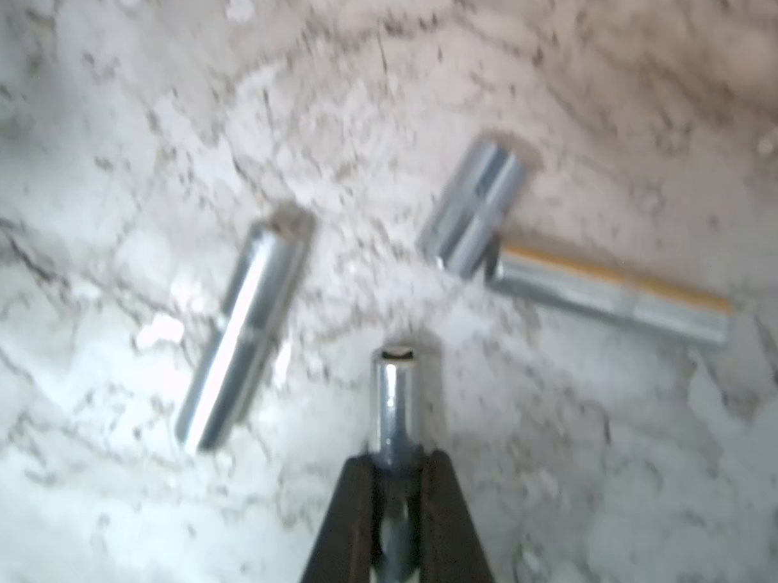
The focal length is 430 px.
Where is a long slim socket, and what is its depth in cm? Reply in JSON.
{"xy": [599, 291], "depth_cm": 8.9}
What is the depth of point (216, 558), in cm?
10.2
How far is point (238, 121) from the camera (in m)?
0.099
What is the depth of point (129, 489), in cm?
10.2
